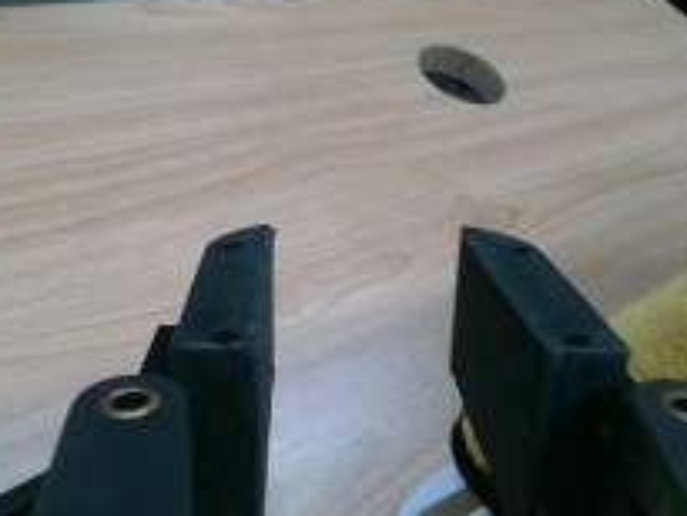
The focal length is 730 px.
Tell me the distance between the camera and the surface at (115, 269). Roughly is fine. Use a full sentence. Relative to the camera, the surface at (115, 269) sits at a depth of 24 centimetres.
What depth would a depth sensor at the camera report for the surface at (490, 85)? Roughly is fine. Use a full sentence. Along the camera's viewing axis, the surface at (490, 85) is 39 centimetres out.
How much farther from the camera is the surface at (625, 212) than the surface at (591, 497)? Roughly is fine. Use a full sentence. The surface at (625, 212) is farther from the camera than the surface at (591, 497) by 27 centimetres.
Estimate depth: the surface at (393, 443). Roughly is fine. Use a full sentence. The distance between the camera and the surface at (393, 443) comes out to 23 centimetres.
